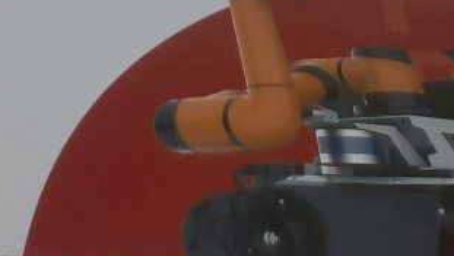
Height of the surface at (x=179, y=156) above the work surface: 0.0 cm.
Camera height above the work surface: 20.9 cm.
